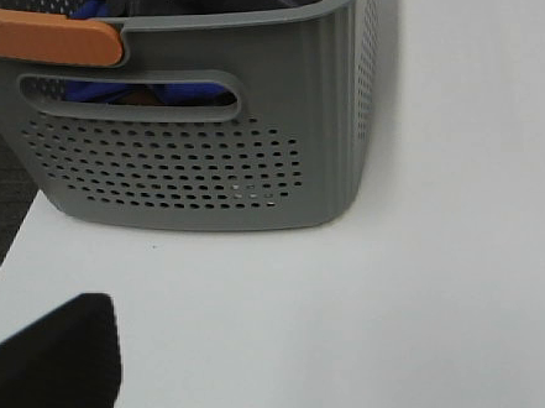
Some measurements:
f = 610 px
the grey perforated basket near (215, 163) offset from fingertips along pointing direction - 260 millimeters
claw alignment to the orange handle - left by 152 millimeters, up by 29 millimeters
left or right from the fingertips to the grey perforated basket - left
